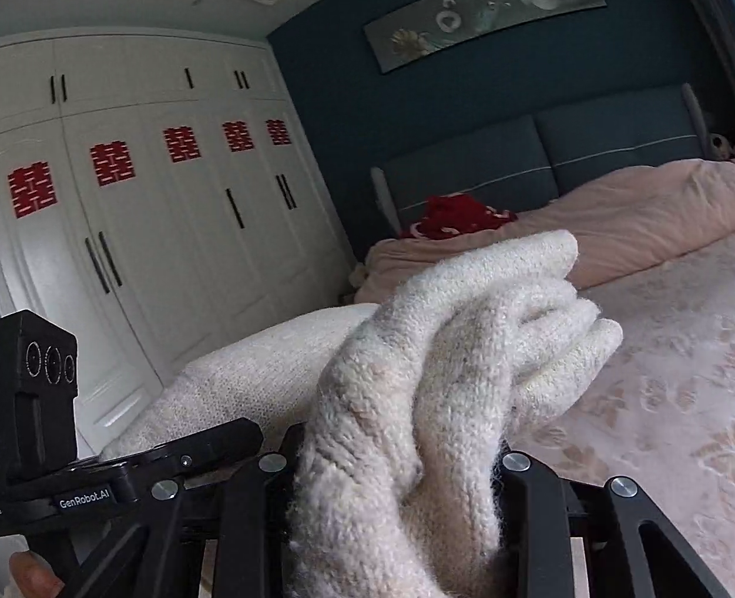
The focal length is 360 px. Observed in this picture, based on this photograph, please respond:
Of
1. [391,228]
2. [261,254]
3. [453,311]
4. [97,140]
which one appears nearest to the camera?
[453,311]

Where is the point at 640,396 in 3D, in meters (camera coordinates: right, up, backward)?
(0.494, -0.179, -0.510)

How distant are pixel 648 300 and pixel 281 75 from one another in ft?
7.696

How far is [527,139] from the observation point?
157.2cm

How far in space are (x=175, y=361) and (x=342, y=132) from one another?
1565 mm

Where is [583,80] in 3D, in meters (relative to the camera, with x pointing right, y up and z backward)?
(1.070, 1.111, -1.362)

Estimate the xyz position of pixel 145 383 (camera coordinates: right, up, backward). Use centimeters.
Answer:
(-82.1, -30.6, -113.9)

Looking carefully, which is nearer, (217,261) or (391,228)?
(217,261)

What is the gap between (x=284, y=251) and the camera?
73.32 inches

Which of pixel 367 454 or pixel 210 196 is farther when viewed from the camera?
pixel 210 196

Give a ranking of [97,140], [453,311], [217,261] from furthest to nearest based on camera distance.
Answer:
1. [217,261]
2. [97,140]
3. [453,311]

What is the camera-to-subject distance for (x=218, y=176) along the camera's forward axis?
156.3cm

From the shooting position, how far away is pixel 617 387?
1.858 ft

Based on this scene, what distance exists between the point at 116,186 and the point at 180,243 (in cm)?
37.8

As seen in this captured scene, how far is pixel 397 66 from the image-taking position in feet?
5.746

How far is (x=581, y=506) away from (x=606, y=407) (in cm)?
62.2

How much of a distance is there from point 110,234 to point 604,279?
168.5cm

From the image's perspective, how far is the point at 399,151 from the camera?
1.929 meters

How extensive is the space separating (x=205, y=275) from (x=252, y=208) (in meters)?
0.461

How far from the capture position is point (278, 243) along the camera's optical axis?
1.838 m

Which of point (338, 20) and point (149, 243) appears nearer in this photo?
point (149, 243)

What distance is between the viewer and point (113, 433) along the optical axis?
0.975 meters

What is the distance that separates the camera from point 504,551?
0.063m
